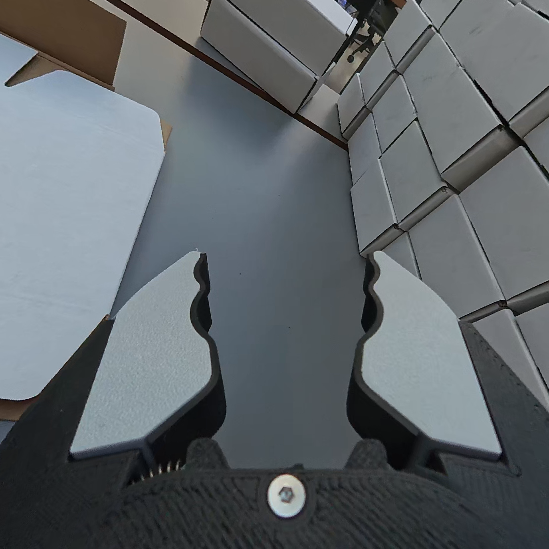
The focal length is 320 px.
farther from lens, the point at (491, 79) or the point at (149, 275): point at (491, 79)
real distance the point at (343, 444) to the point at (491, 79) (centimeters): 30
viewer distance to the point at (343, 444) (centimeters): 22
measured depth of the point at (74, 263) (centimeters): 18
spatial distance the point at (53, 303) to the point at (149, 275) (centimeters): 6
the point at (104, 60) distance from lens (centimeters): 26
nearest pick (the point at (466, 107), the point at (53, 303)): point at (53, 303)
